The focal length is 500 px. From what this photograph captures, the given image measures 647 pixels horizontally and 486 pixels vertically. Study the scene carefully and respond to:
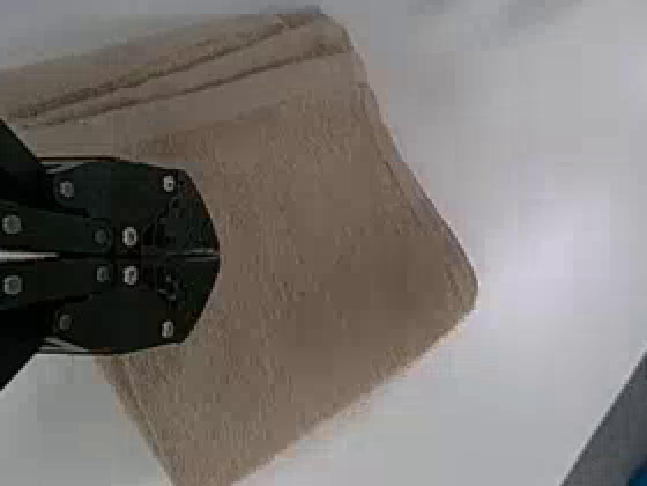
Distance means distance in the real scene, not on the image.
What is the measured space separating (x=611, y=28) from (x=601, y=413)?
0.319m

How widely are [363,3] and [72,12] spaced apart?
0.157m

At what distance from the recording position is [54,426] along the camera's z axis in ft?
0.818

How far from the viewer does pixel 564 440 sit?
0.372 m

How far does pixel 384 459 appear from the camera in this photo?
31.5 centimetres

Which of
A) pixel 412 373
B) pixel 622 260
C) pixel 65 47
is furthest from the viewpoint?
pixel 622 260

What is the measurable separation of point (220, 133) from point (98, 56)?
6.5 cm

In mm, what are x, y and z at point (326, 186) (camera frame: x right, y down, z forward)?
(3, -31, 277)

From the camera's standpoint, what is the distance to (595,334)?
15.14 inches

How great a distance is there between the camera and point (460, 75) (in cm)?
33.5

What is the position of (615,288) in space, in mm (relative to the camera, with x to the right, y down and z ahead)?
(246, 38, 394)

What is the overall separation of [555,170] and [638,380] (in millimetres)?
1648

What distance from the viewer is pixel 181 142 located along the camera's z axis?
0.255 metres

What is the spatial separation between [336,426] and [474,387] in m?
0.105

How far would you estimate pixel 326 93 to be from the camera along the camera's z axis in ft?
0.920

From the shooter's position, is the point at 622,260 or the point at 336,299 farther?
the point at 622,260

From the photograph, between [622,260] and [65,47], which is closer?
[65,47]

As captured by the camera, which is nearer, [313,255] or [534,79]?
[313,255]

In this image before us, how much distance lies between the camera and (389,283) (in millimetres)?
285

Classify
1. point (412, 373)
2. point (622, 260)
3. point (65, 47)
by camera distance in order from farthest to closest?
point (622, 260)
point (412, 373)
point (65, 47)

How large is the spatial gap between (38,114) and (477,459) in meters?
0.331

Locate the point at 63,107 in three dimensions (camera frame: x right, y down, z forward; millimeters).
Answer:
(-116, -61, 243)

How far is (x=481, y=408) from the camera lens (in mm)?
343
